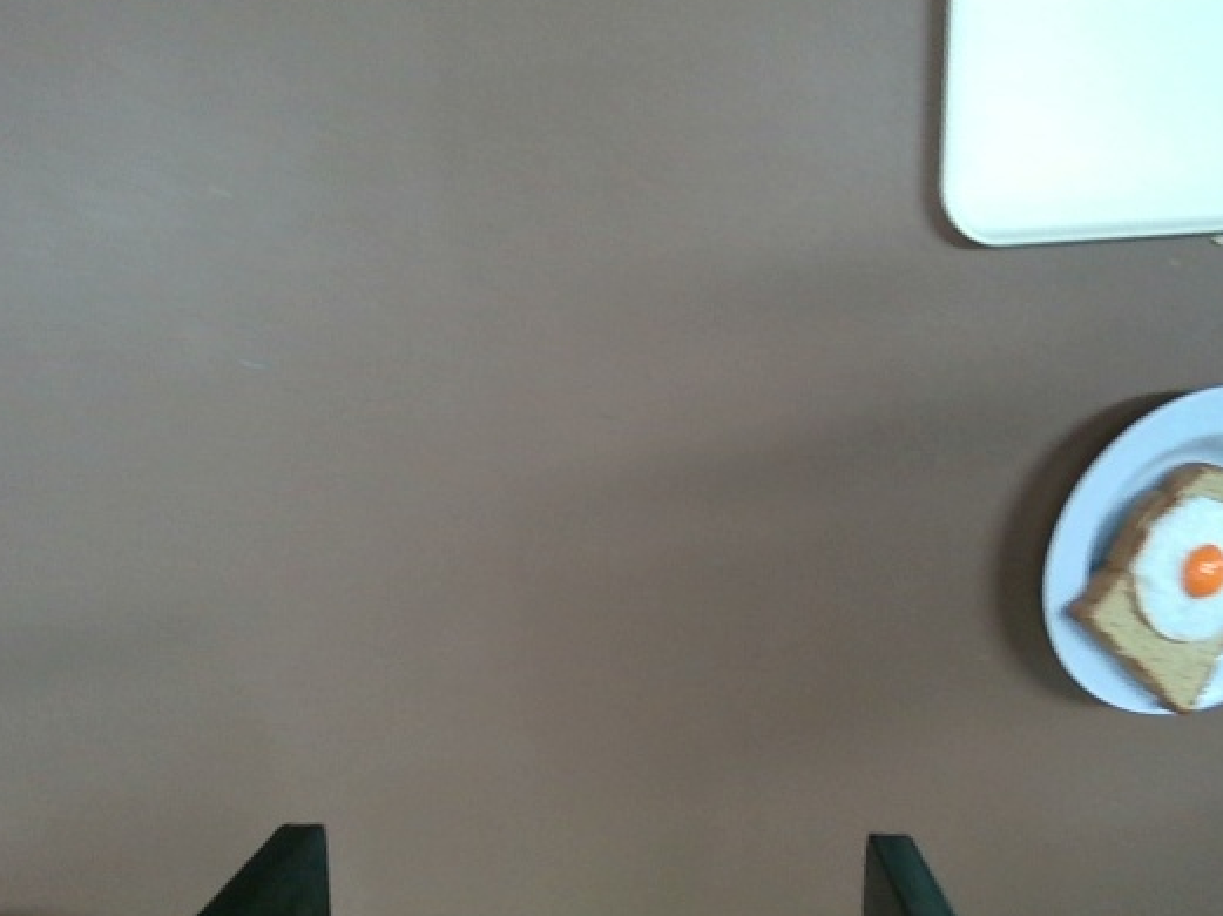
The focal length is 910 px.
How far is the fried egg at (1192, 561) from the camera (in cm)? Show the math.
True size ≈ 9.0 cm
Edges: (1192, 499), (1192, 640)
Size in the image = 640 - 499 = 141 px
Depth = focal length * true size / size in the image = 910 * 9.0 / 141 = 58.1 cm
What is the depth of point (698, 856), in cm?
62.1
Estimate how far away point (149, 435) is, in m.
0.48
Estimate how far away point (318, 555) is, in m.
0.52
